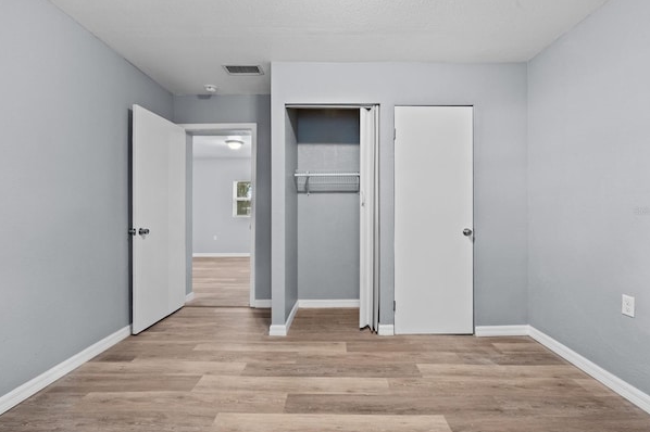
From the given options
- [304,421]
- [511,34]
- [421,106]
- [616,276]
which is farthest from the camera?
[421,106]

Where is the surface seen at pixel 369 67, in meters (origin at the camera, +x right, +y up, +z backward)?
(0.39, 1.33, -3.15)

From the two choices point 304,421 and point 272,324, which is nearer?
point 304,421

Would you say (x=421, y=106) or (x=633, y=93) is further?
(x=421, y=106)

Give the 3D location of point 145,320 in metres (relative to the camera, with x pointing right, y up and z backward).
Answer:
(-1.66, -0.97, -3.29)

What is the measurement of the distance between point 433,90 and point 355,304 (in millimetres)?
2389

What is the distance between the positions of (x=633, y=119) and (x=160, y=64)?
363 cm

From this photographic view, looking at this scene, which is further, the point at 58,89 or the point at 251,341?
the point at 251,341

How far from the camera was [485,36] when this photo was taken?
106 inches

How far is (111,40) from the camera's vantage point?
2799mm

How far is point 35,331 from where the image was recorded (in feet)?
7.13

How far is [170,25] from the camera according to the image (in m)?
2.55

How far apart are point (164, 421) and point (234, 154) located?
23.7 feet

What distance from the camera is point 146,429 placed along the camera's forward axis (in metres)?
1.83

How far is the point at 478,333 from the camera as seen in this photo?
10.3ft

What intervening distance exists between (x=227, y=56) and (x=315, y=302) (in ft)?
8.78

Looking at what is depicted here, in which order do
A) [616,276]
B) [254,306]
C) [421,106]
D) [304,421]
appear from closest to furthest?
1. [304,421]
2. [616,276]
3. [421,106]
4. [254,306]

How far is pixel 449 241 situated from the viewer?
124 inches

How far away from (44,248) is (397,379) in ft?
7.89

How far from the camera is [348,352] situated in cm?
279

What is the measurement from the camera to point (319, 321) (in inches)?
140

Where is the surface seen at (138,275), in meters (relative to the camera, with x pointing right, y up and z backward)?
(-1.65, -0.52, -3.15)

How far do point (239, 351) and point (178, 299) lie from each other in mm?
1511
